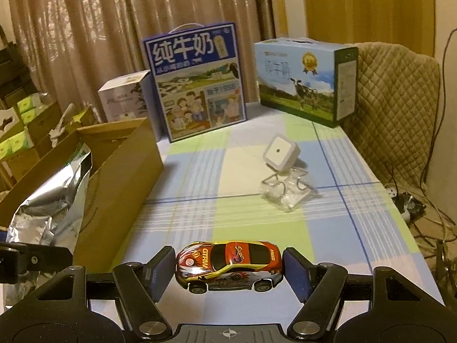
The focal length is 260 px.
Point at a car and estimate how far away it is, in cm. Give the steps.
Position in the image: (222, 265)
Endpoints: (176, 267), (282, 266)
Apparent size = √((282 - 176)² + (267 - 266)²) = 106 px
Physical size ≈ 5.4 cm
Depth = focal length · physical size / apparent size = 260 · 5.4 / 106 = 13.2 cm
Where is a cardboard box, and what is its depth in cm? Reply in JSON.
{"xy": [306, 77], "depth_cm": 59.9}
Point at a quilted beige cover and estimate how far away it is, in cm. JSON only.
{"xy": [390, 126], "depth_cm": 76.1}
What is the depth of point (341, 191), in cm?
43.6
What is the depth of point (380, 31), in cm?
62.8
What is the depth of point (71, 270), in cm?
7.9
